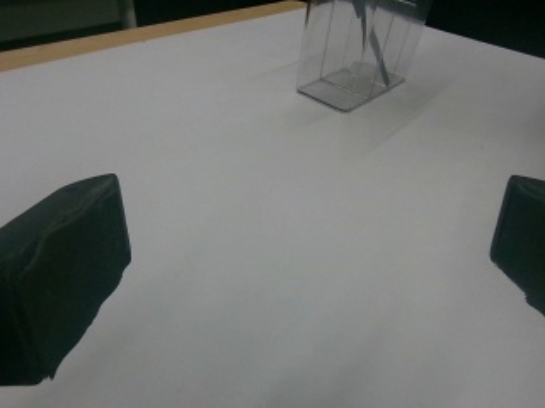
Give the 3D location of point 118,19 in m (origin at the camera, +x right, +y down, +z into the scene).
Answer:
(-0.640, -0.768, 1.548)

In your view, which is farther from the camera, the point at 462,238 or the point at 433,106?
the point at 433,106

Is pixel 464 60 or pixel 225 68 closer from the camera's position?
pixel 225 68

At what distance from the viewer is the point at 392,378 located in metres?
0.151

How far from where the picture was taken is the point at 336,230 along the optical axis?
0.215 meters

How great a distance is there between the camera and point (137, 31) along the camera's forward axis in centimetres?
48.8

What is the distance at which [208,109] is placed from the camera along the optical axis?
1.026 feet

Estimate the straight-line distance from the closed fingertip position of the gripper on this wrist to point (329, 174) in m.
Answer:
0.154

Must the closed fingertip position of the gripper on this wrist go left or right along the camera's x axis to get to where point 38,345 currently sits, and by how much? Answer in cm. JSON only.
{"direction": "left", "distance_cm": 4.5}

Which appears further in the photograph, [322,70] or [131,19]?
[131,19]

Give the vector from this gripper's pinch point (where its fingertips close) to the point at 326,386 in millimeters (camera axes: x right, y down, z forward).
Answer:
(13, 78, 39)

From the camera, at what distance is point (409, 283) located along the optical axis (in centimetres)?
19.0

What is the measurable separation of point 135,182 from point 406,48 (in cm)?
28.4

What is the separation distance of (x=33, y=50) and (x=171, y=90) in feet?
0.658

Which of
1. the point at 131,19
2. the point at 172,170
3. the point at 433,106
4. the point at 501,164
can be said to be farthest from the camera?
the point at 131,19

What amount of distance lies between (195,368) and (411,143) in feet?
0.783

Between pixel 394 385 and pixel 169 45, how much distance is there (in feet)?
1.335

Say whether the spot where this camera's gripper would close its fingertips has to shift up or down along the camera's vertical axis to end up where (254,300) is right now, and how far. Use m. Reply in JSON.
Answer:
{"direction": "down", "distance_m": 0.050}

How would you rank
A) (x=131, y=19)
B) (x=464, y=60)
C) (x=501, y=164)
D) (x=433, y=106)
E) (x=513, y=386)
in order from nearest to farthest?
(x=513, y=386), (x=501, y=164), (x=433, y=106), (x=464, y=60), (x=131, y=19)

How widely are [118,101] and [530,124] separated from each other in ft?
1.251

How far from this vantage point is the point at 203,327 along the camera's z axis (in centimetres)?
16.2

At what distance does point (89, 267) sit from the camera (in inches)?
2.76

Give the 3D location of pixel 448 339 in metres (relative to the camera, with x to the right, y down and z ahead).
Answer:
(0.081, 0.063, 0.167)

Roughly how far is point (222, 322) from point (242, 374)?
25 millimetres

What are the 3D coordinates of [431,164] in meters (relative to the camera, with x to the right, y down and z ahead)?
(0.122, -0.031, 0.280)

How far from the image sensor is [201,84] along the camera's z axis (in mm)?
350

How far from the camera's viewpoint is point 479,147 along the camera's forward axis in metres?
0.307
